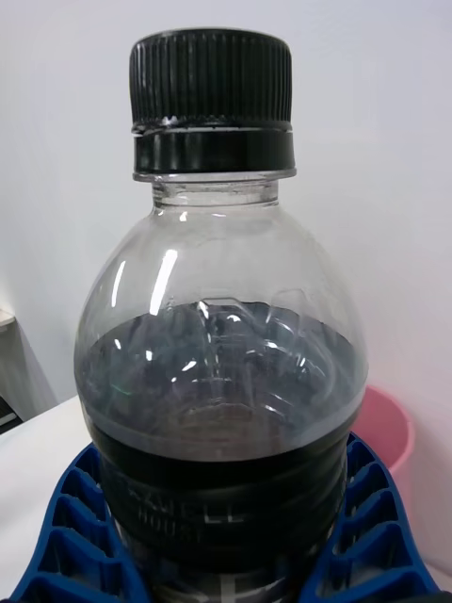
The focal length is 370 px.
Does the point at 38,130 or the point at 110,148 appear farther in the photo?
the point at 38,130

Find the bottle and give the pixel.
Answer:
(222, 358)

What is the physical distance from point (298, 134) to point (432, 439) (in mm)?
317

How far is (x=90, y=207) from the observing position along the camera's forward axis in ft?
2.265

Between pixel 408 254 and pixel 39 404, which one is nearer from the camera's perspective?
pixel 408 254

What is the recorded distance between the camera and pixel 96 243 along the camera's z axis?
2.380ft

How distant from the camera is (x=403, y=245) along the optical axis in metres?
0.312

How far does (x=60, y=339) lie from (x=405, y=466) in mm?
1031

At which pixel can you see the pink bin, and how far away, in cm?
[388, 438], 33.7 cm

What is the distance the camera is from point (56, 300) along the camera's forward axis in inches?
39.44

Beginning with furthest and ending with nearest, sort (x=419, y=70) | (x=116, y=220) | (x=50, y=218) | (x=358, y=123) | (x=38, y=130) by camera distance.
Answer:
1. (x=50, y=218)
2. (x=38, y=130)
3. (x=116, y=220)
4. (x=358, y=123)
5. (x=419, y=70)

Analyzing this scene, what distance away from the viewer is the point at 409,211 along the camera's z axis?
0.299 metres

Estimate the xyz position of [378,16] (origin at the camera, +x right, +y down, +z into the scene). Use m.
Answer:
(0.114, -0.211, 0.268)

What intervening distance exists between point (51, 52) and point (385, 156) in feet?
1.941

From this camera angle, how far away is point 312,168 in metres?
0.346

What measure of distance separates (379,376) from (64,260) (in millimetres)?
748

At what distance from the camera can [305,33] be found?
30.8 cm

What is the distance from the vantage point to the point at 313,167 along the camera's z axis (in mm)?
346

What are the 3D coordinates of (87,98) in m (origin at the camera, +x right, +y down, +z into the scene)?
(-0.212, -0.324, 0.576)
